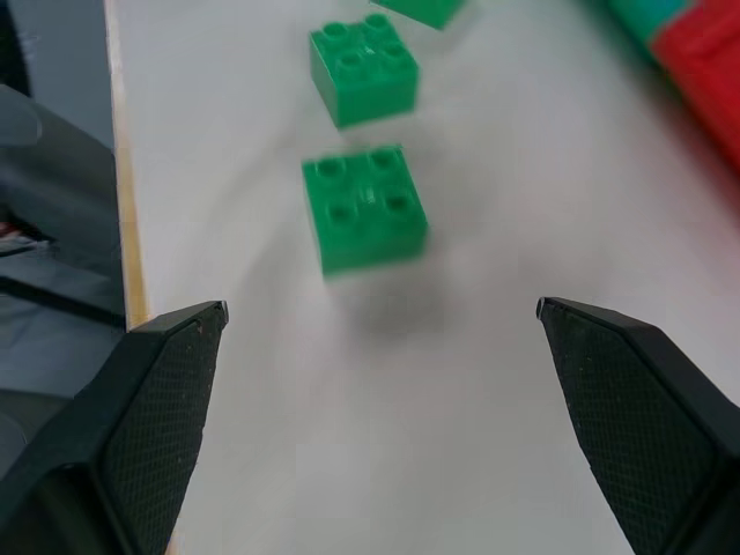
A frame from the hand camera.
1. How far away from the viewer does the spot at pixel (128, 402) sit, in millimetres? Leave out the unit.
60
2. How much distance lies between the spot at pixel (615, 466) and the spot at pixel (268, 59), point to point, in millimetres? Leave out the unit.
194
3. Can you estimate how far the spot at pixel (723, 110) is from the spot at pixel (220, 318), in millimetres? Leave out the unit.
182
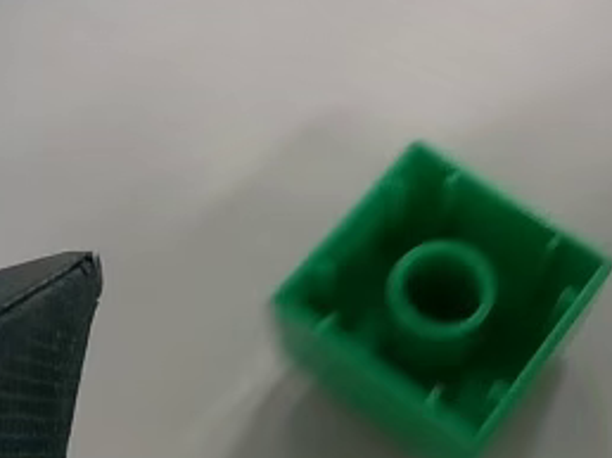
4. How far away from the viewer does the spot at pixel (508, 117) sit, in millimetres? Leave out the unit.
161
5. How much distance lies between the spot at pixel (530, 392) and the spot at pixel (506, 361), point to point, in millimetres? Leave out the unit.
8
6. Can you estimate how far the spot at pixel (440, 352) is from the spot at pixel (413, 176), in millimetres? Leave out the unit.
25
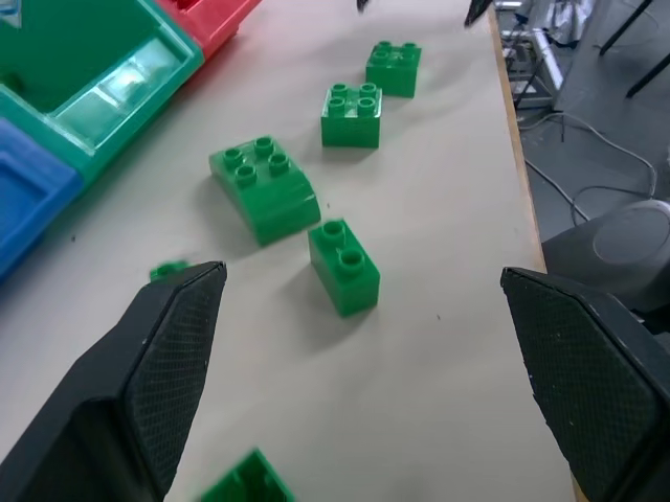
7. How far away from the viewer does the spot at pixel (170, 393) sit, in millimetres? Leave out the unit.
69
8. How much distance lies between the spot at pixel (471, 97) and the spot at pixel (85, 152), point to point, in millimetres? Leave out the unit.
214
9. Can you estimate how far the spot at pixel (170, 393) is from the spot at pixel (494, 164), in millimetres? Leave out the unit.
192
